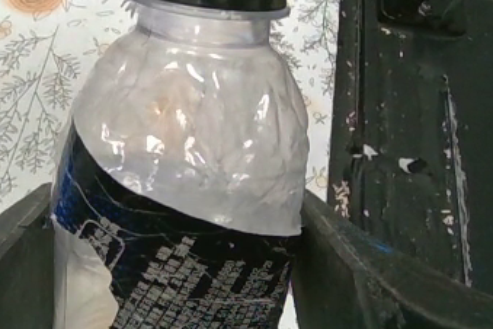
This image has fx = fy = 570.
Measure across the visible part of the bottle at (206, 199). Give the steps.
Real span ≈ 4.7 cm
Edge pixels: (55, 184), (299, 209)
Span in the image = √((299 - 55)² + (209 - 184)²) = 245 px
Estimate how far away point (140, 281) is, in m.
0.103
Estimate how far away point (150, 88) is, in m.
0.101
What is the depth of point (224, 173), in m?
0.100
